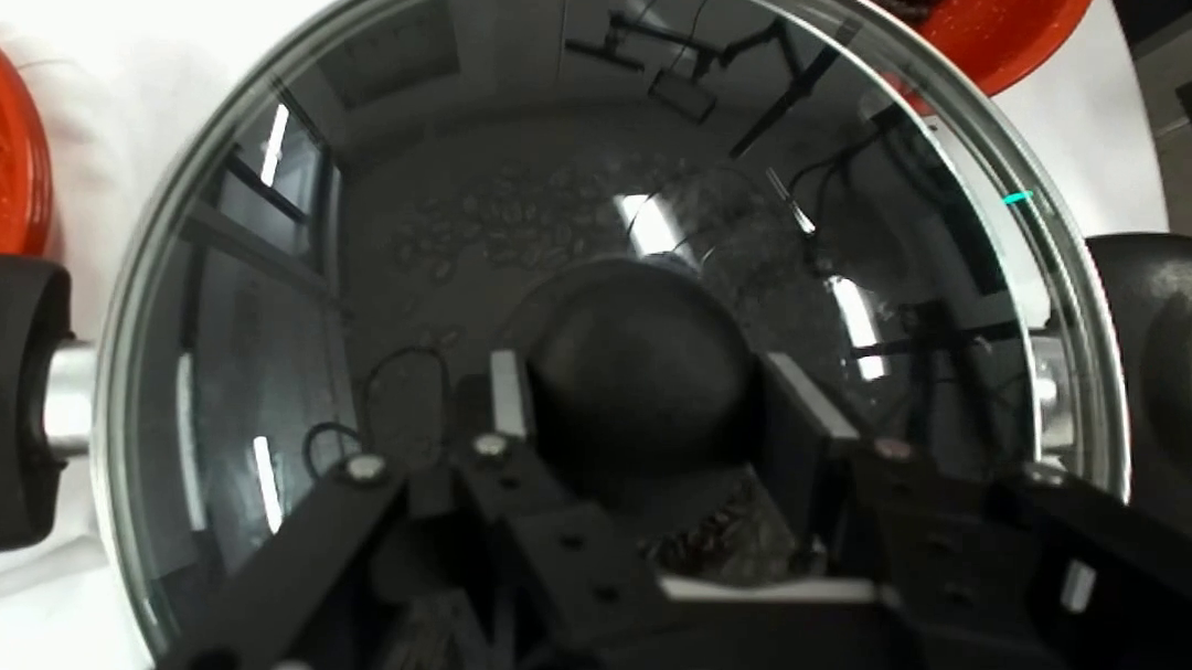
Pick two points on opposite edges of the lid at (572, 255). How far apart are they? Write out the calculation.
Actual size ≈ 23.9 cm
Endpoints: (109, 332), (1046, 178)
Size in pixels = √((1046 - 109)² + (332 - 178)²) = 950 px
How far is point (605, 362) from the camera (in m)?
0.158
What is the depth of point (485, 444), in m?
0.125
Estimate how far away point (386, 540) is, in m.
0.107
